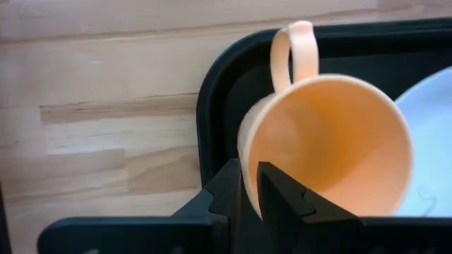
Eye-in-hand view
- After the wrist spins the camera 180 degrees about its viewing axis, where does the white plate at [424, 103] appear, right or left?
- left
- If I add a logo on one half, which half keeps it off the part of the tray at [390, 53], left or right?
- left
